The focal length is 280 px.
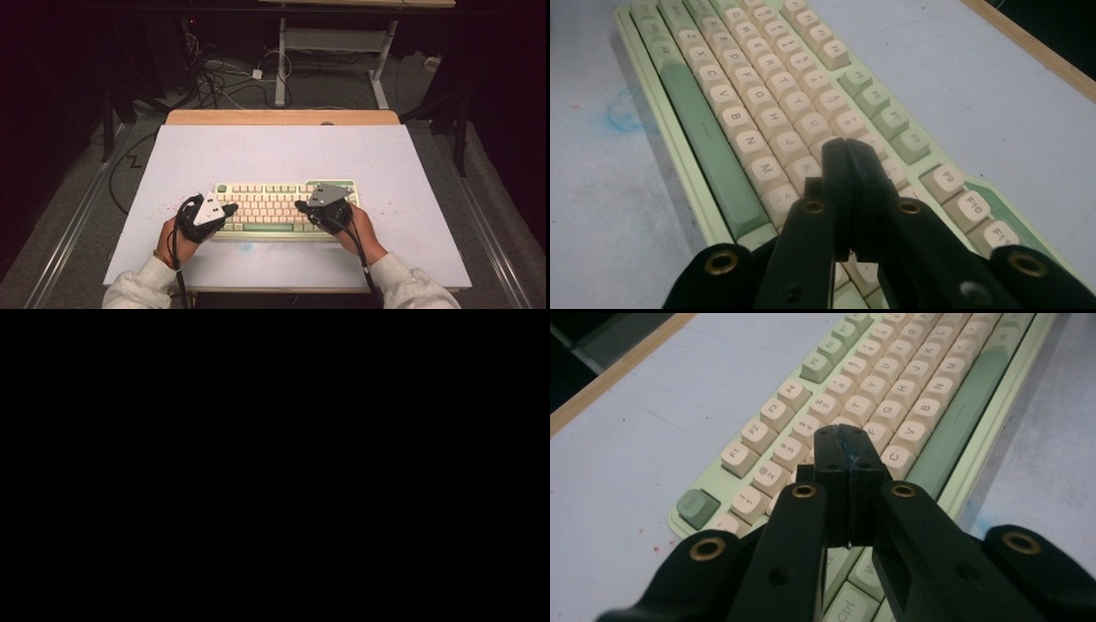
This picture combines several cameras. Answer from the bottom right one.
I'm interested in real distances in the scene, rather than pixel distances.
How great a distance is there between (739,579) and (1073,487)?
0.572ft

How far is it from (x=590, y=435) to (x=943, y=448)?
33.8 centimetres

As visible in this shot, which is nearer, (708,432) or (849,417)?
(849,417)

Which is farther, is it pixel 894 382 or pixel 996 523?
pixel 894 382

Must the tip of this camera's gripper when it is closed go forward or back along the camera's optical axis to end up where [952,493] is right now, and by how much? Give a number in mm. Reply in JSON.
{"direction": "forward", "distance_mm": 33}

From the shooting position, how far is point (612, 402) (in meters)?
0.312

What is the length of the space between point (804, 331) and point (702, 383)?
11.8 centimetres

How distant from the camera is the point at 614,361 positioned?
4.492 feet

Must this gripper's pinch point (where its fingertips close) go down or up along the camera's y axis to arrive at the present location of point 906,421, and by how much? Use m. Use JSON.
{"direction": "up", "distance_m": 0.022}

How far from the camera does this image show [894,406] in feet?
0.549

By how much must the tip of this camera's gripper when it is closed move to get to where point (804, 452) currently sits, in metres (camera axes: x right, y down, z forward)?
(-0.016, -0.004, 0.058)

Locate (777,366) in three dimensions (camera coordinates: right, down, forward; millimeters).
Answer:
(-45, -98, 270)

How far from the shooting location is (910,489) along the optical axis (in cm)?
7.9

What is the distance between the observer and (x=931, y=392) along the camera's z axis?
16.7 cm

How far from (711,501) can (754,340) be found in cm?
21.5

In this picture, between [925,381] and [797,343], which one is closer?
[925,381]

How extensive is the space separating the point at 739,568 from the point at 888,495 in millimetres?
41

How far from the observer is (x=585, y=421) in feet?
0.998

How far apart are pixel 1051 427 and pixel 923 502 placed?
5.93 inches

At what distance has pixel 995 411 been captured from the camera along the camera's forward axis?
0.159 metres

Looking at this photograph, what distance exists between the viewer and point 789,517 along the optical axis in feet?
0.223

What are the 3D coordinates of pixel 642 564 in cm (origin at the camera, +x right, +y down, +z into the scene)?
(-12.4, 6.6, 18.9)

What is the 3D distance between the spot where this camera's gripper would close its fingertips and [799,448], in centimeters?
6.0

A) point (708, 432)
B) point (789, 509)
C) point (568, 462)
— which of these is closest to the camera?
point (789, 509)

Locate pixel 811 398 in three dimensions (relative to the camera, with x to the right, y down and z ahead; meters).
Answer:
(-0.008, -0.047, 0.189)

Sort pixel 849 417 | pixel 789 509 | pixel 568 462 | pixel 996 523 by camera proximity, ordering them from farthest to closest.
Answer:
pixel 568 462, pixel 849 417, pixel 996 523, pixel 789 509

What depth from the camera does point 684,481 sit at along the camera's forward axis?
0.221 metres
